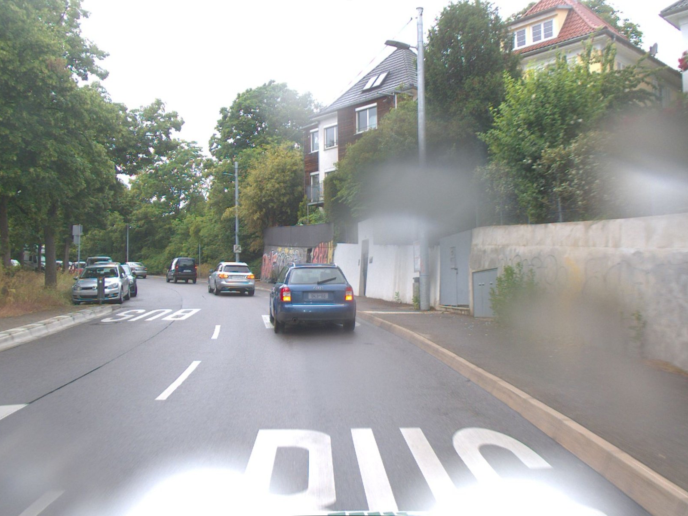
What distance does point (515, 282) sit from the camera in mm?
14160

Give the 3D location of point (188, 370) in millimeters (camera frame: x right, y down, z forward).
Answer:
(-2155, 1488, 9666)

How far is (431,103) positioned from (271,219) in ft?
91.4

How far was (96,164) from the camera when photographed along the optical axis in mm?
24083

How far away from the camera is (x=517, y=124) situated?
1401 cm

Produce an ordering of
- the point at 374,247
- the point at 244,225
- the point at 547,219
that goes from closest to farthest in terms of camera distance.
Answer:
the point at 547,219, the point at 374,247, the point at 244,225

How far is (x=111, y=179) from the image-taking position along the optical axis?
2460cm

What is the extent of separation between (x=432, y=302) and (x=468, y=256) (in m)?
3.03

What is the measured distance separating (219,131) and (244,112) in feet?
15.7

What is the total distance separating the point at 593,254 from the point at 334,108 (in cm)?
3762

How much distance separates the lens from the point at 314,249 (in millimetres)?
38446

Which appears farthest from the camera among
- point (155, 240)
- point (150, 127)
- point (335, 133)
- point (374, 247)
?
point (155, 240)

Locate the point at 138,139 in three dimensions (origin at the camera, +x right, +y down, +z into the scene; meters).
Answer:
(-8.62, -4.75, 29.10)

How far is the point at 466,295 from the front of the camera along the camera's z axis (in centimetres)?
1799

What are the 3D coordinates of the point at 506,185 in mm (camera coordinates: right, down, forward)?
(3500, -1490, 14940)

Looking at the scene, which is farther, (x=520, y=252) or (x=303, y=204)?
(x=303, y=204)

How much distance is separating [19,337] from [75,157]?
937 cm

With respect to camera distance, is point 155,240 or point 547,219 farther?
point 155,240

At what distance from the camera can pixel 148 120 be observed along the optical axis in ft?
97.4

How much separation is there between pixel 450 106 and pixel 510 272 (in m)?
7.95

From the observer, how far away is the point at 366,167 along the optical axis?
2289cm

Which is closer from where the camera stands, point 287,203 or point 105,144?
point 105,144

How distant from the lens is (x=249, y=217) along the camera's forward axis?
1938 inches
